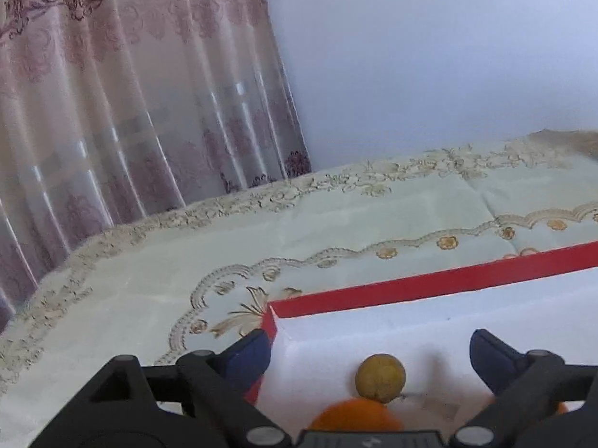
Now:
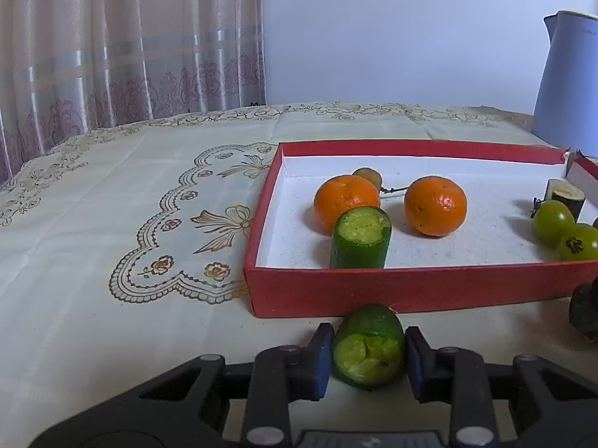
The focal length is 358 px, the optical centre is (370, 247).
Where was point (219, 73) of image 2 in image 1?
[248, 129]
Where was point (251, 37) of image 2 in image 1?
[275, 82]
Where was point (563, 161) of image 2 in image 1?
out of view
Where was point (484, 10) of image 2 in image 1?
[520, 6]
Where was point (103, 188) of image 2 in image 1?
[97, 344]
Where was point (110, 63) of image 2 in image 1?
[121, 145]
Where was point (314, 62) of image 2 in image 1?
[347, 98]
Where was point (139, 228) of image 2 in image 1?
hidden
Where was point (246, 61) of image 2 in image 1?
[275, 108]
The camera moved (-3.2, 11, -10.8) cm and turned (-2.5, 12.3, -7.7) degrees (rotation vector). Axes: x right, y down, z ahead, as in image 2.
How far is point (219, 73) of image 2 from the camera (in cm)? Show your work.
Same point in image 1: (248, 129)
Lens distortion: too large to triangulate
Depth by eye ≈ 106.0 cm
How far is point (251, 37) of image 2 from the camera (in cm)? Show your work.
Same point in image 1: (275, 82)
Lens distortion: too large to triangulate
Depth by eye ≈ 111.2 cm
